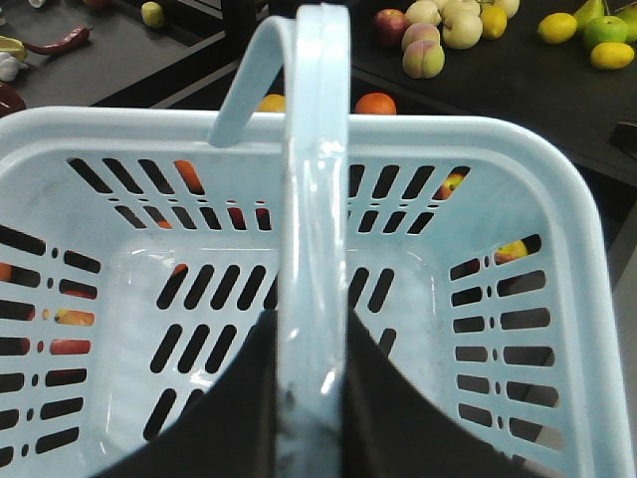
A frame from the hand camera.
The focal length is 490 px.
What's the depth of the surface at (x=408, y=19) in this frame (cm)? About 107.1 cm
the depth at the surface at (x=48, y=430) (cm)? About 27.5 cm
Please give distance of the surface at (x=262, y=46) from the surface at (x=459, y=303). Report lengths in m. About 0.225 m
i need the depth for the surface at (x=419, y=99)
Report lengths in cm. About 84.5 cm
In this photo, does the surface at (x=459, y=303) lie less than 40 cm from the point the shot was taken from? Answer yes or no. Yes
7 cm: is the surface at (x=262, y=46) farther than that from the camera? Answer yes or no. Yes
